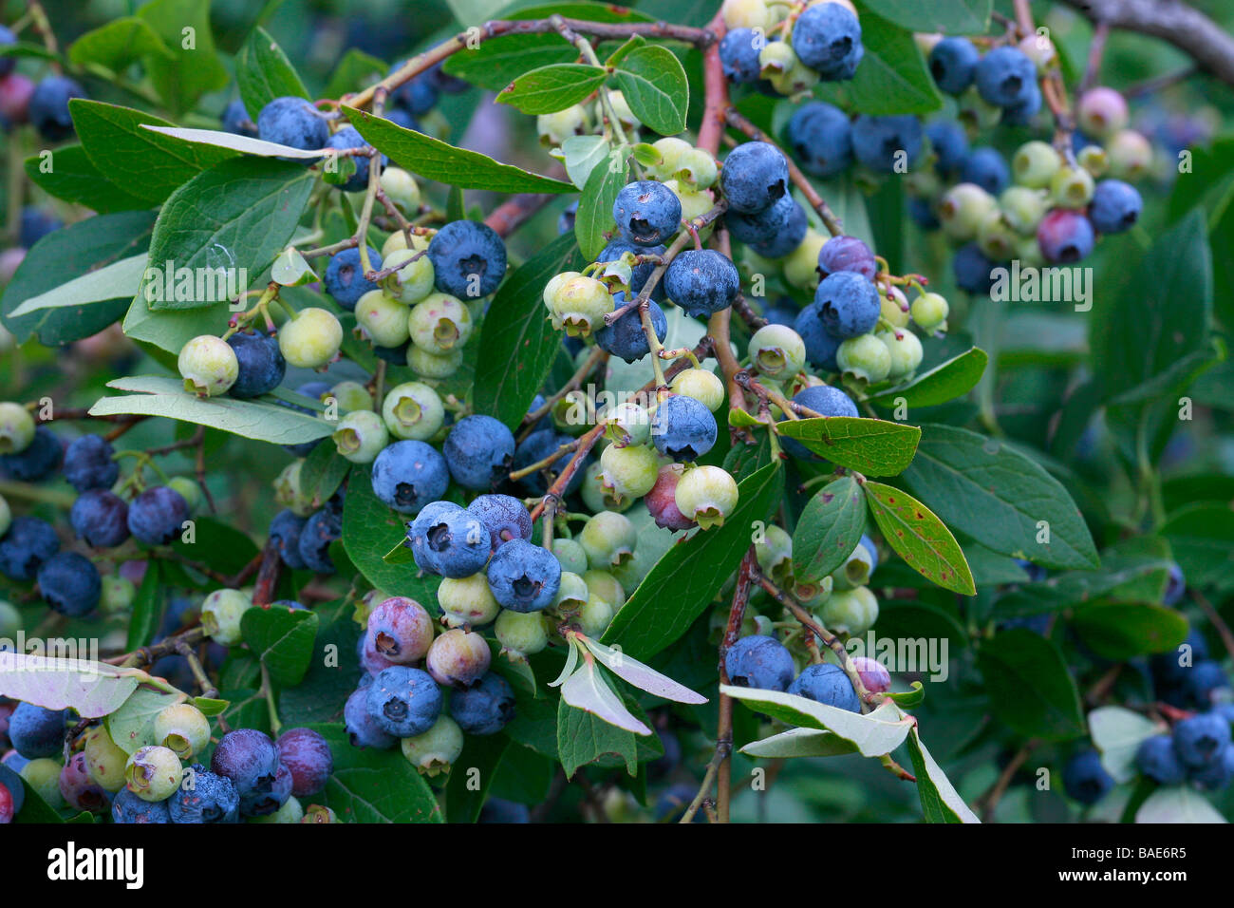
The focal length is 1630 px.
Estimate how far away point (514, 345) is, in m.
0.336
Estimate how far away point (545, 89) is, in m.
0.321
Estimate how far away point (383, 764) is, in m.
0.324
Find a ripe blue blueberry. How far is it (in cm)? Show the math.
Position in the image: (448, 540)
Opposite edges: (412, 520), (485, 561)
Span in pixels = sqrt((485 - 412)**2 + (561 - 520)**2) = 84 px
Actual span ~ 1.5 cm
Depth = focal length * actual span / span in pixels = 1630 * 1.5 / 84 = 29.1 cm
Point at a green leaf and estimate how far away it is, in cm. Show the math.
Position in the image: (211, 410)
Opposite edges: (100, 398), (329, 432)
Span in pixels = sqrt((329 - 100)**2 + (432 - 398)**2) = 232 px
Actual span ~ 4.5 cm
Depth = focal length * actual span / span in pixels = 1630 * 4.5 / 232 = 31.6 cm
